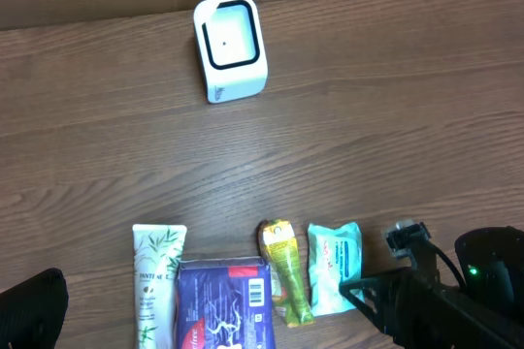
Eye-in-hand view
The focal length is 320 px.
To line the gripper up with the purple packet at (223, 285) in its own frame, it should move 3 millimetres left and 224 millimetres down.
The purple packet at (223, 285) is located 315 millimetres from the end effector's fingertips.
